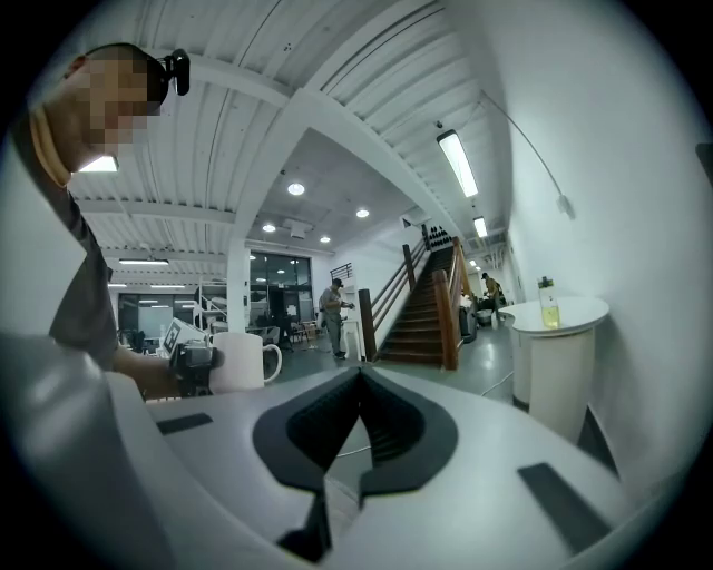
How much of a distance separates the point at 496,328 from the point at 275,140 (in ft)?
17.15

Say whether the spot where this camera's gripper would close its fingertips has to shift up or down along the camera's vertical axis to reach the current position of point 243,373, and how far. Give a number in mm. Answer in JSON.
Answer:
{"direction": "down", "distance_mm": 68}

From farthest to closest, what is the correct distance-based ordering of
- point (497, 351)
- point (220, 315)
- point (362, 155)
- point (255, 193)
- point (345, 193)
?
1. point (345, 193)
2. point (220, 315)
3. point (497, 351)
4. point (255, 193)
5. point (362, 155)

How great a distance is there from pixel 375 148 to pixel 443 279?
167.2cm

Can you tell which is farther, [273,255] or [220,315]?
[273,255]

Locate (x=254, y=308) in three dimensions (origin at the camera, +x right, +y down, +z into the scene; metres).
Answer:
(-4.565, 1.065, 6.578)

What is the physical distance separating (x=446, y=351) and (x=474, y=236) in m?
3.84

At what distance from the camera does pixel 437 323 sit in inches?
113.34

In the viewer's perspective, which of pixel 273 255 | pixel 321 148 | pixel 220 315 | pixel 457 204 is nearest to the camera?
pixel 220 315

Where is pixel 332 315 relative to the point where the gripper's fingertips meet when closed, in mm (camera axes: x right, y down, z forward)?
(-535, 570, 3185)

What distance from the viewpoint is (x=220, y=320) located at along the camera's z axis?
2381 millimetres

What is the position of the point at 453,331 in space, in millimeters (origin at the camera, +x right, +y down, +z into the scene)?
(1205, 600, 1952)

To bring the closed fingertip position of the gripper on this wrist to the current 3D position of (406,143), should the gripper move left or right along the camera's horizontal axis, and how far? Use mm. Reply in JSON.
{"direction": "right", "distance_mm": 514}

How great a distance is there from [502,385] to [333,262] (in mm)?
7969

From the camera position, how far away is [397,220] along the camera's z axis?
7.20 m

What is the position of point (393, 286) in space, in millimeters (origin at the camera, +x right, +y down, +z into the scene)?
(783, 52, 3822)

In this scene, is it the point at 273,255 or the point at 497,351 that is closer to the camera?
the point at 497,351

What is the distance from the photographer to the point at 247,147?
1235 mm

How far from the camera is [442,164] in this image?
178.8 cm

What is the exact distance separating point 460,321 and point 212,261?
5.75 m

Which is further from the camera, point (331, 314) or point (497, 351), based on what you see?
point (331, 314)

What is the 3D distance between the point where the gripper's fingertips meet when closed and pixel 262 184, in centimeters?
212.4

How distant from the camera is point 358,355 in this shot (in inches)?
119.37

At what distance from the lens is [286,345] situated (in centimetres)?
483.8

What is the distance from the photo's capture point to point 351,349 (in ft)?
10.50

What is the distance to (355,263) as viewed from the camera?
318.2 cm

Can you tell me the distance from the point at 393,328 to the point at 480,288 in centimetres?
402.0
